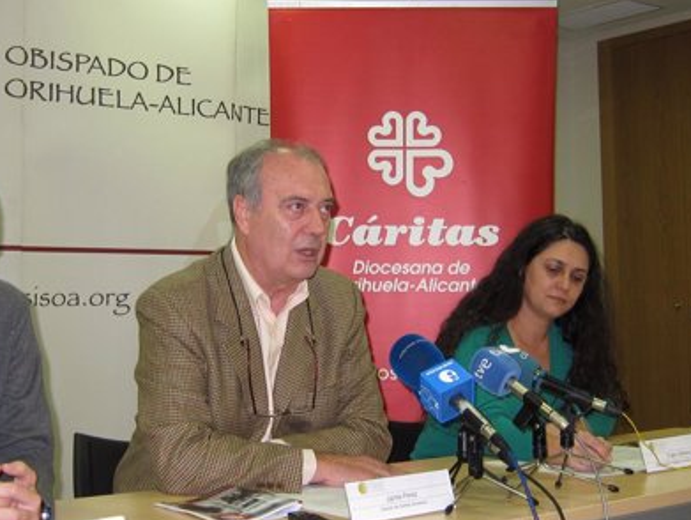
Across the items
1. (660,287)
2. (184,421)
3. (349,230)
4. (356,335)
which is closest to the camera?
(184,421)

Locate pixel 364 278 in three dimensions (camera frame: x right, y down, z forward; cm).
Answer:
(7, 7, 403)

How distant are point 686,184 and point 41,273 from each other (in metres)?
4.26

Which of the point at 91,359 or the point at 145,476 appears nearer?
the point at 145,476

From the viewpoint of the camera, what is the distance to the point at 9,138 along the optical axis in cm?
403

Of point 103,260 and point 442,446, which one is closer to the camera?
point 442,446

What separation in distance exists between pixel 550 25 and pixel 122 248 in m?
1.91

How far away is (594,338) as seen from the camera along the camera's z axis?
319 cm

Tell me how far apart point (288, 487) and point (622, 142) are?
5.51 meters

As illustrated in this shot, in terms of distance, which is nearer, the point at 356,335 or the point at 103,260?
the point at 356,335

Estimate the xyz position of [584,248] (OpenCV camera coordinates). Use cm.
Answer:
(71, -4, 316)

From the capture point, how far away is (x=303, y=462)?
6.97 ft

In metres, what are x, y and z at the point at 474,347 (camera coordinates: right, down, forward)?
(0.36, 0.24, 2.98)

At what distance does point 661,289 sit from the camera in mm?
6861

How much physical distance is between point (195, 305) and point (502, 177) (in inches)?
78.4

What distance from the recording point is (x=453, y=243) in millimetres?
4042

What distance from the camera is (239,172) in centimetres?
257

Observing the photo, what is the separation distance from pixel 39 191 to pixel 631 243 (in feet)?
14.1

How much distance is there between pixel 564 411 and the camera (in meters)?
2.03

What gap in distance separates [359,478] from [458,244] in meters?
2.02

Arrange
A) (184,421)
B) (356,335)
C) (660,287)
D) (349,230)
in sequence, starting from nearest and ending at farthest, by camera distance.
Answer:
(184,421)
(356,335)
(349,230)
(660,287)

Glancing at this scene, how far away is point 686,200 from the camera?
669cm

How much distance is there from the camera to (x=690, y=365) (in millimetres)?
6678
